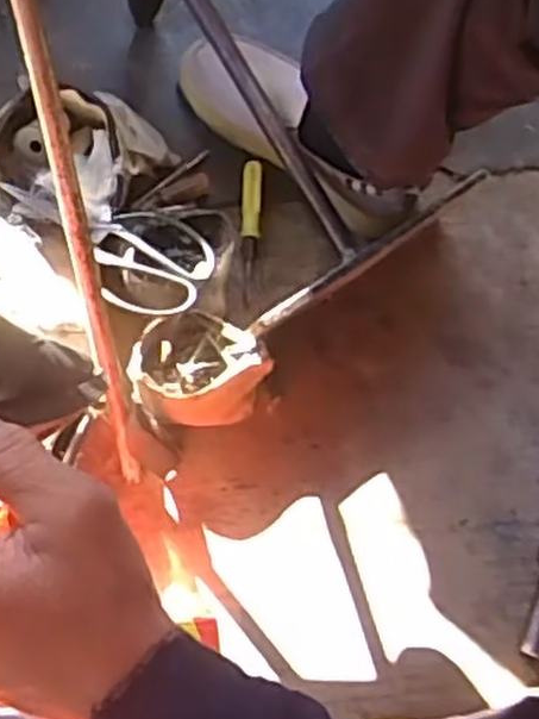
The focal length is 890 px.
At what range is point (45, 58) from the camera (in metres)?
0.509

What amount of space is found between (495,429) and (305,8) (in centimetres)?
45.5

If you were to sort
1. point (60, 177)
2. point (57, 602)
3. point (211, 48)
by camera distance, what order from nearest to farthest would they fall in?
1. point (57, 602)
2. point (60, 177)
3. point (211, 48)

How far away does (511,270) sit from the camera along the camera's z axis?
0.814 m

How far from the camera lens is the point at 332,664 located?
69.1 centimetres

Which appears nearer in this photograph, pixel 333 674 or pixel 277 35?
pixel 333 674

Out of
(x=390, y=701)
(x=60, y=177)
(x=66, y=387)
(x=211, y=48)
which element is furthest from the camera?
(x=211, y=48)

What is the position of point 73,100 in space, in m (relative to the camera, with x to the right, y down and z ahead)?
(-0.169, -0.223, 0.732)

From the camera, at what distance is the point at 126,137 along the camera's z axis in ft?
2.397

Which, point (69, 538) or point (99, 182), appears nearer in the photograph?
point (69, 538)

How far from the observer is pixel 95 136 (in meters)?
0.728

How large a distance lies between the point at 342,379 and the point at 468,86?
27.4cm

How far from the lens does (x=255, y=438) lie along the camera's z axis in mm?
752

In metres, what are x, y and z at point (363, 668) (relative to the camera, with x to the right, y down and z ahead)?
(0.065, 0.224, 0.691)

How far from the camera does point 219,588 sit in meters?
0.701

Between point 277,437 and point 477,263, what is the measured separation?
0.240 metres

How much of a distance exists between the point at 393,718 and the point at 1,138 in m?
0.546

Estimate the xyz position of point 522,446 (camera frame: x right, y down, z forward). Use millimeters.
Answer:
(202, 68, 771)

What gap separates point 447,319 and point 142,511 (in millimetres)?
310

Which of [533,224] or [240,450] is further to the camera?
[533,224]

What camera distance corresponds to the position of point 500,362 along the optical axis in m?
0.789

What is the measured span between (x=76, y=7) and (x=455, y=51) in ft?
1.571

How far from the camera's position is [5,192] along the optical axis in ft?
2.376
